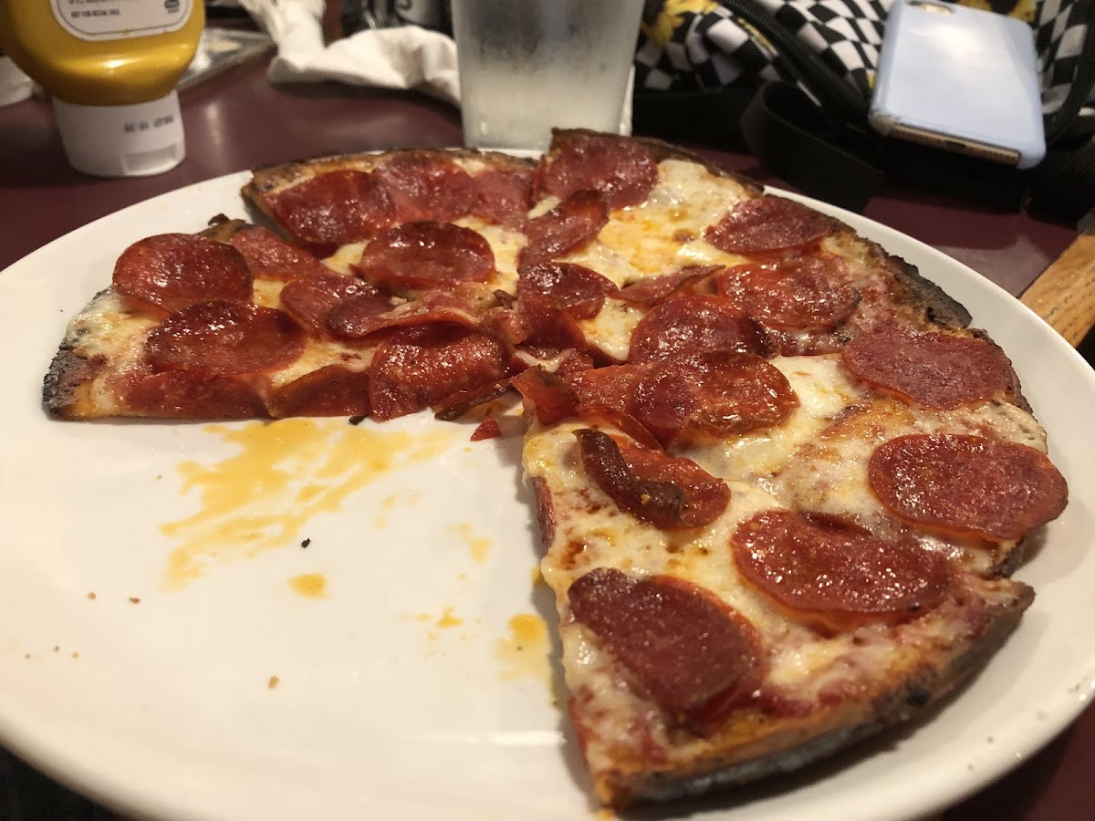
How far away does the pepperoni pizza at (651, 407) sit from the point where this was shot, in centimeters? Round it. Digits only.
28
How far away from the viewer does the pepperoni slice at (838, 569) sit, in centimeters? Round it. Digits only.
24
If I drew a straight line from the pepperoni slice at (838, 569) to the pepperoni pizza at (651, 407), how long would it be, in centimeters? Round it. Digits only.
6
Please determine whether pixel (118, 640) is closer to the camera than pixel (795, 25). (Y/N)
Y
